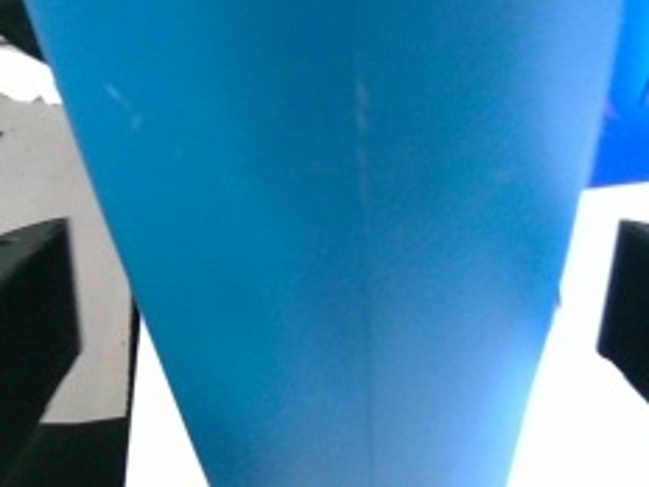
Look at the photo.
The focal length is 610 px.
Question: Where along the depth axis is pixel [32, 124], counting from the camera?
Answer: 156.5 centimetres

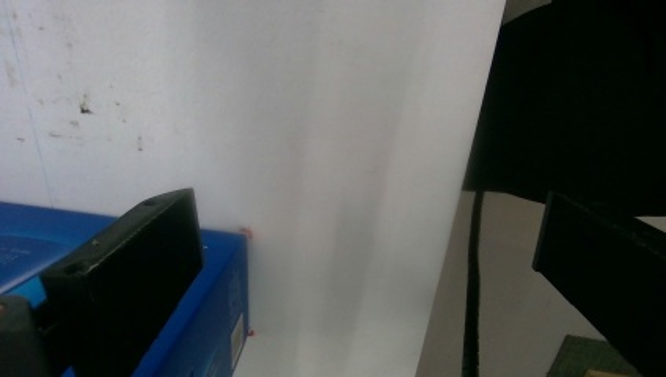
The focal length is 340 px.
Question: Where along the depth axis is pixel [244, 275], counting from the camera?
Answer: 25.4 centimetres

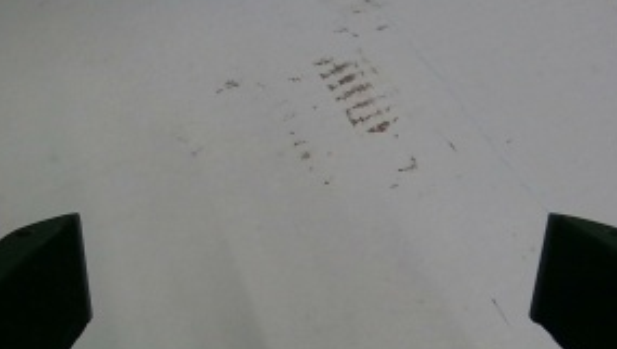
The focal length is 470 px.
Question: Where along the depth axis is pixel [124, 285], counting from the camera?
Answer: 24.1 centimetres

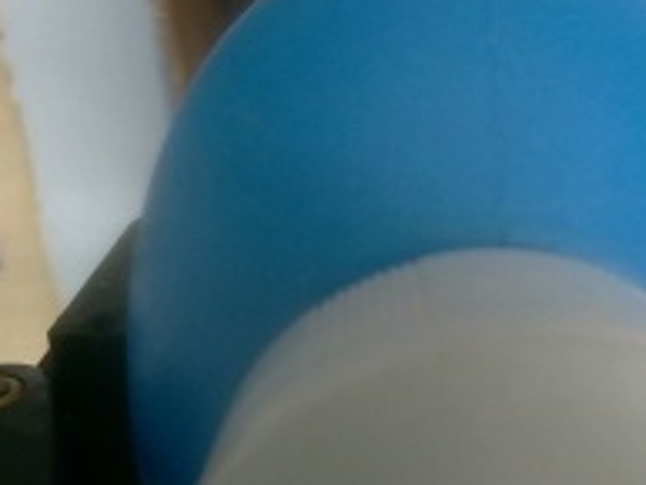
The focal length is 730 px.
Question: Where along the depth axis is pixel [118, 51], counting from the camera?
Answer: 42.9 centimetres

